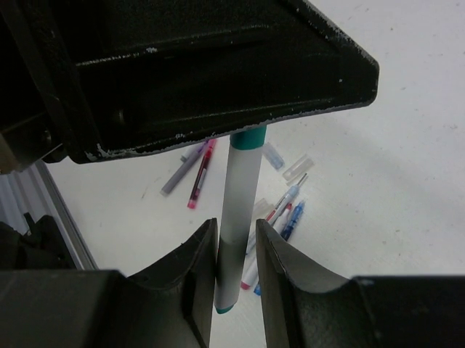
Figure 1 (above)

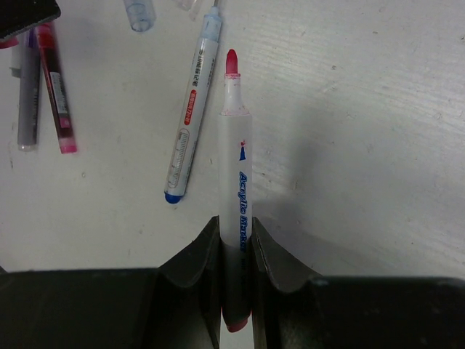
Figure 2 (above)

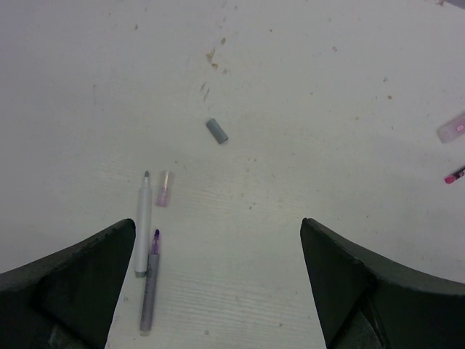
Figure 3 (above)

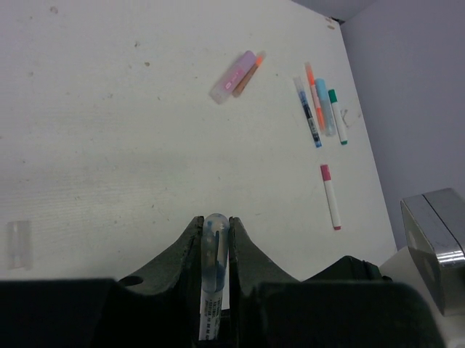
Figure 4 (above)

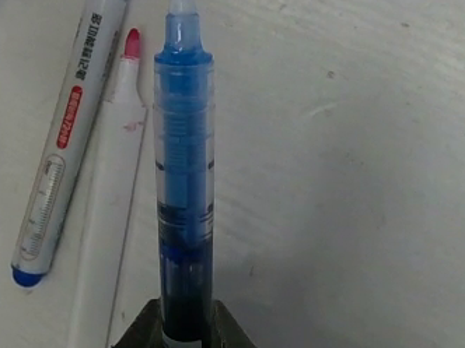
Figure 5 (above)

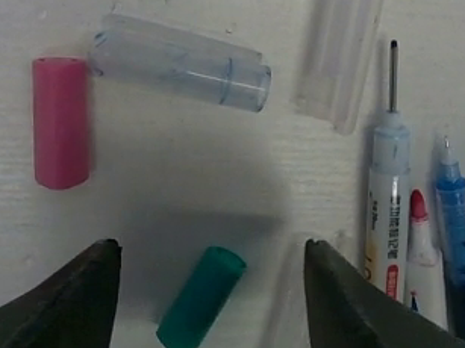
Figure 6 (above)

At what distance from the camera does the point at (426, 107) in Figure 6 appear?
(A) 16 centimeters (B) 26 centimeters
(A)
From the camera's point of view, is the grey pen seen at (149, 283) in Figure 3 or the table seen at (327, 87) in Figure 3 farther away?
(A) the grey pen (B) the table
(B)
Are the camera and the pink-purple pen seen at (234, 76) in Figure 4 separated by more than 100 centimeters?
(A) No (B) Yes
(A)
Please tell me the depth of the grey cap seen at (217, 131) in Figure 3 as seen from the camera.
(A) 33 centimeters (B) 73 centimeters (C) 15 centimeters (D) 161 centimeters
(A)
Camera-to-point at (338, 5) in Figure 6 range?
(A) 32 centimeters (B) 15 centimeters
(B)
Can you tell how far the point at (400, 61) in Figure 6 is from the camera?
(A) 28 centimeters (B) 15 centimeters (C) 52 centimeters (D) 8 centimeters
(B)
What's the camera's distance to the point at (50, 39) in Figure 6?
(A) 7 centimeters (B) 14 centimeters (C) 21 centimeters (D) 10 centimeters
(B)
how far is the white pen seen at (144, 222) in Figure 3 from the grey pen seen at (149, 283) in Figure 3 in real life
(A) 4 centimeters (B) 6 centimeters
(B)
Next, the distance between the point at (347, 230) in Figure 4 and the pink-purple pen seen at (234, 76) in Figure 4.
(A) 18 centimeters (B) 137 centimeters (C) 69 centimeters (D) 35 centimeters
(D)
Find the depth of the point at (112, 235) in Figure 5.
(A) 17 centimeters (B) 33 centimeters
(A)
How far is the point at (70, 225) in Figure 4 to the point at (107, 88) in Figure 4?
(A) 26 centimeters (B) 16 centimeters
(B)
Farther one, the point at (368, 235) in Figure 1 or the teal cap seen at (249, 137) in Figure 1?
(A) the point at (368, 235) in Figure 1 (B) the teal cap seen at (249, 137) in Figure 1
(A)
